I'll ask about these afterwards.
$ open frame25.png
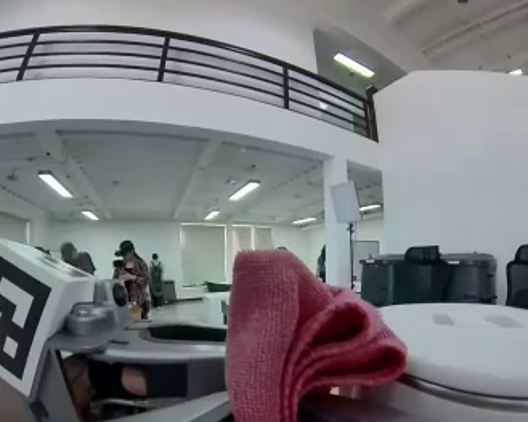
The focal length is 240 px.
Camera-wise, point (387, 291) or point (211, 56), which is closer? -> point (387, 291)
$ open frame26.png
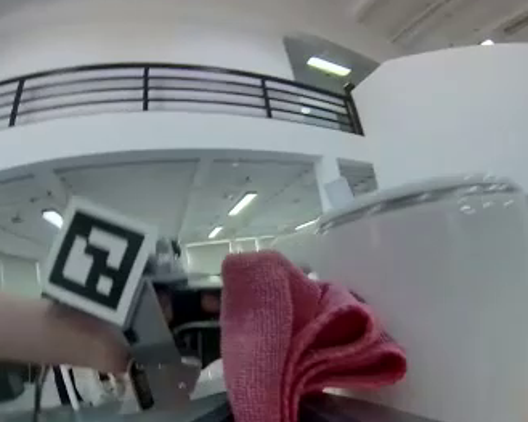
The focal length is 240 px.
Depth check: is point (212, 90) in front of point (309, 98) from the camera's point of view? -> yes
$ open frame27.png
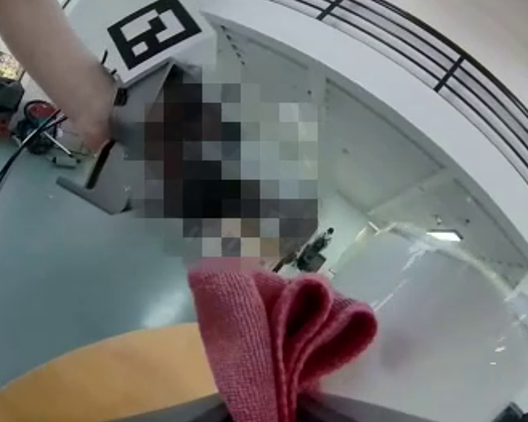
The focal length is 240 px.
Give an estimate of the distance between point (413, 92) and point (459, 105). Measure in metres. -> 0.65 meters
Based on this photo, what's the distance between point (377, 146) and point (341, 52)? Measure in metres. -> 1.66 meters
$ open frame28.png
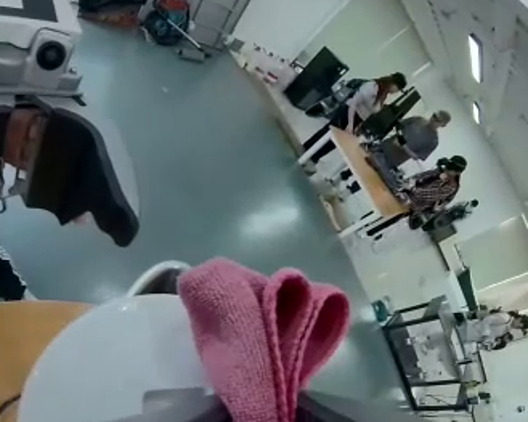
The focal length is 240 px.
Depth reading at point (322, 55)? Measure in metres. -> 3.77 meters
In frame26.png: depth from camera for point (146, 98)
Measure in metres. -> 2.68 meters
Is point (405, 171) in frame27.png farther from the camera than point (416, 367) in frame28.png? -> yes
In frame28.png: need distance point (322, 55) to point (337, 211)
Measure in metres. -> 2.77 meters
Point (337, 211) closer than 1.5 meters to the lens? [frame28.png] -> no
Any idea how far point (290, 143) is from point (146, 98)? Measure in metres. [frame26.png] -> 1.79 meters
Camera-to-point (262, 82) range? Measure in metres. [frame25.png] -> 3.15 meters
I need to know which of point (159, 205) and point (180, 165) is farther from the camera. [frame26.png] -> point (159, 205)
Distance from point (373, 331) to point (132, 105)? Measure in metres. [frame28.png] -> 2.66 meters
